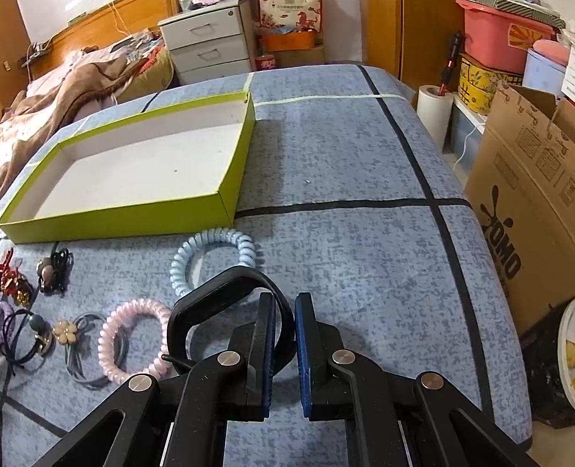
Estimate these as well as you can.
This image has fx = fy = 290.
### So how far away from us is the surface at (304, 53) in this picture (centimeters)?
About 132.8 centimeters from the camera.

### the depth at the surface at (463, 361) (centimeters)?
That's 11.1 centimeters.

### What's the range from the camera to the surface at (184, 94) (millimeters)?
Depth: 349 millimeters.

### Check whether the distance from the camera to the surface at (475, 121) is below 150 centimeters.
Yes

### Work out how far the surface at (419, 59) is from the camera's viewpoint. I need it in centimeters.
Depth: 79.5 centimeters.

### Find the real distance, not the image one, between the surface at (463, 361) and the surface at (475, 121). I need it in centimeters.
Estimated: 90.8 centimeters.

